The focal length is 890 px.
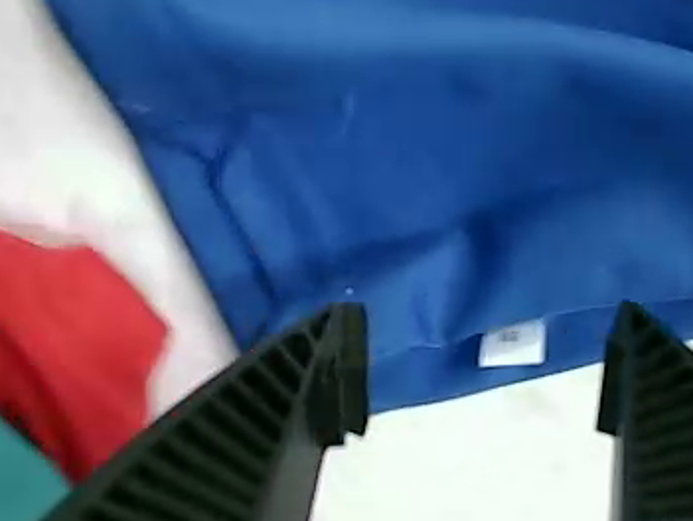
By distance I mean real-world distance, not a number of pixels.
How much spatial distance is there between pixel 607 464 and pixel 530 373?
37mm

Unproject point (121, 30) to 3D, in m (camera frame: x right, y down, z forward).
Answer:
(-0.052, -0.053, 0.208)

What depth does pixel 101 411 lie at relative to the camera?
0.747 ft

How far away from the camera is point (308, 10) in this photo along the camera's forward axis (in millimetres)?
203

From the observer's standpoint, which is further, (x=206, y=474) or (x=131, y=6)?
(x=131, y=6)

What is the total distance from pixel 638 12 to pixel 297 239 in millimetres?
101

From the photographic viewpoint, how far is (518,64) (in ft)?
0.649

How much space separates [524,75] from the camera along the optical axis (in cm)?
20.0

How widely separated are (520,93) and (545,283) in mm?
51

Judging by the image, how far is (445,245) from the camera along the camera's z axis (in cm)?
22.7

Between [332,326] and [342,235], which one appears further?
[342,235]

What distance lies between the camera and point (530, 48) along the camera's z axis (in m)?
0.196

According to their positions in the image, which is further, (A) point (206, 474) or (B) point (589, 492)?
(B) point (589, 492)

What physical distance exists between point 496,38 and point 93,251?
114 mm

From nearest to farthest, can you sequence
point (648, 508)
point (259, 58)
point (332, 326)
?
point (648, 508)
point (332, 326)
point (259, 58)

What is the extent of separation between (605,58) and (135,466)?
14.0 centimetres

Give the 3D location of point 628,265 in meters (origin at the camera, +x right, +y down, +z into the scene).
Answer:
(0.072, 0.001, 0.222)

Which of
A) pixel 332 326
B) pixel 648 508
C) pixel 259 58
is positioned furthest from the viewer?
pixel 259 58

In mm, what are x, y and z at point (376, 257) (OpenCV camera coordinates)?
(8, -1, 230)

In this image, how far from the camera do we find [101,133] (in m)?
0.225

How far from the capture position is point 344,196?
22.4cm

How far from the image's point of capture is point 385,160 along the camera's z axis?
0.719 ft

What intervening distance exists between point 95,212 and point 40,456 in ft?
0.199
